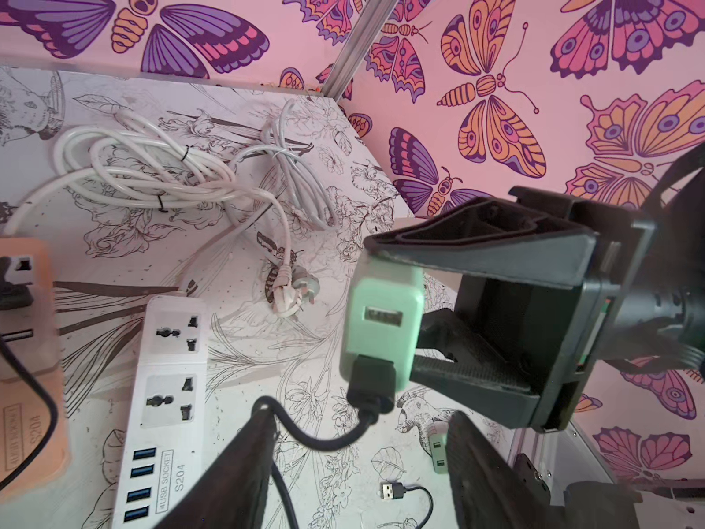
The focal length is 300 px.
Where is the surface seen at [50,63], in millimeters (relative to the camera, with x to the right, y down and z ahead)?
(-348, -218, 351)

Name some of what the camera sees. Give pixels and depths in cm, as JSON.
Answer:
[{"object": "stiff plug", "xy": [371, 386], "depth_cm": 9.6}]

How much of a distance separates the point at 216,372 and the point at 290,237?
0.545ft

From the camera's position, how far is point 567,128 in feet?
1.539

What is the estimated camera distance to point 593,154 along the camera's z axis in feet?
1.508

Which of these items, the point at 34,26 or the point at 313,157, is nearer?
the point at 34,26

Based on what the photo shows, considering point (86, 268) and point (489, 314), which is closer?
point (489, 314)

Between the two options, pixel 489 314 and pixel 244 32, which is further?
pixel 244 32

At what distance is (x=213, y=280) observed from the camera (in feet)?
1.072

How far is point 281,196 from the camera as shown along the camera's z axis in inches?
17.34

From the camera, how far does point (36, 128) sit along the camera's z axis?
299 mm

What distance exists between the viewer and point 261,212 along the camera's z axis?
385 mm

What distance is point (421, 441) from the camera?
38.0cm

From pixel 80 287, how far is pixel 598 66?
0.687 metres

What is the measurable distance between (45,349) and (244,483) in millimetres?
188

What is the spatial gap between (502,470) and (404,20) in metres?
0.706

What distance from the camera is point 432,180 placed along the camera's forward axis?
63.7 cm

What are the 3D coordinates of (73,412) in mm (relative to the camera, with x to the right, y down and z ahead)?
(-201, 100, 224)
